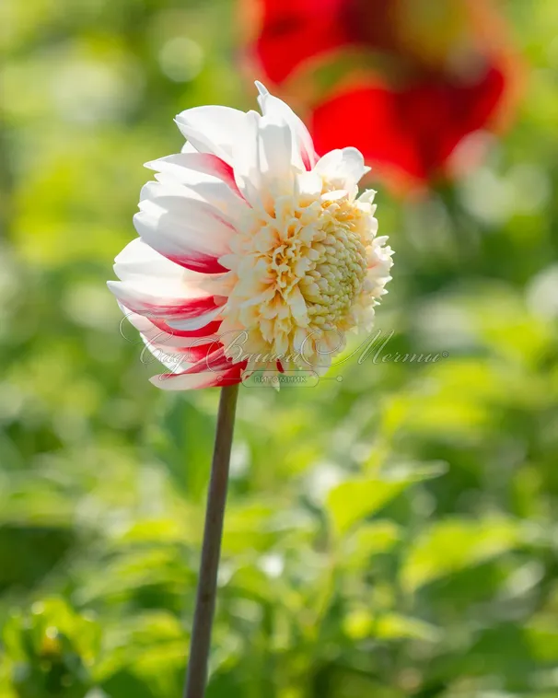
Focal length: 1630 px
From the viewpoint of this shot, is the pale yellow center florets under 0.3 m away? Answer: no
depth of the white and red dahlia bloom Answer: approx. 0.486 m
Relative to the camera, is point column 257, row 525 nearer than the white petal at column 203, row 180? Answer: no
